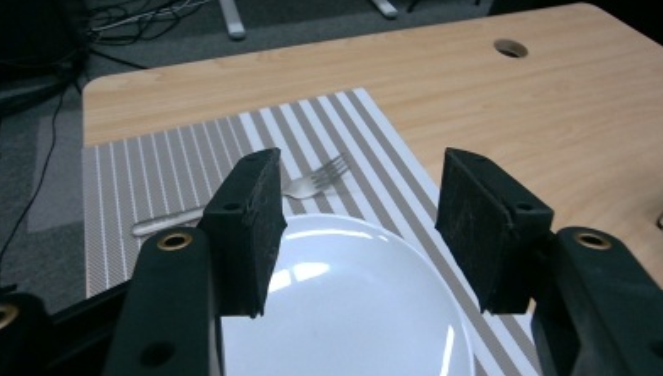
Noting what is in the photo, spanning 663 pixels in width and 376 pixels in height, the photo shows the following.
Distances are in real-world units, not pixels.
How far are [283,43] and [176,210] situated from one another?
151.8 cm

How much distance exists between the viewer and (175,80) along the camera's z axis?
1.405 feet

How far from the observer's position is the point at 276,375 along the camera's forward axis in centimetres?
24.2

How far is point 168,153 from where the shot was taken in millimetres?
359

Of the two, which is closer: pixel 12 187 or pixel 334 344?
pixel 334 344

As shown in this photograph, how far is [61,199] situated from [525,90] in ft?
4.04

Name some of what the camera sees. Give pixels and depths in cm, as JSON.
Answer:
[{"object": "plate", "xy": [354, 319], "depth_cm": 26.7}, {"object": "fork", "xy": [305, 187], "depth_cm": 34.1}]

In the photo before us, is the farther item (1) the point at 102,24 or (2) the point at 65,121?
(1) the point at 102,24

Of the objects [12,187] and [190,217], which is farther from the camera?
[12,187]

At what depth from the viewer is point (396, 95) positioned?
0.44 meters

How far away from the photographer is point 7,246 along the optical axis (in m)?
0.99

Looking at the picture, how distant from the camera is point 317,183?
1.131ft

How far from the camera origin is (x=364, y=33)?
1771 mm

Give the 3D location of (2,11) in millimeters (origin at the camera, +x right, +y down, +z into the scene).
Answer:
(-1099, -591, 1257)

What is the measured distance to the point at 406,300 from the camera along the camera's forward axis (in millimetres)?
274

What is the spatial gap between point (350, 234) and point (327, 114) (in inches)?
6.44

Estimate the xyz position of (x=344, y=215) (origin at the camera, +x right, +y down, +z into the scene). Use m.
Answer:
(0.011, 0.025, 0.326)

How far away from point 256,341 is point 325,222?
0.10 m
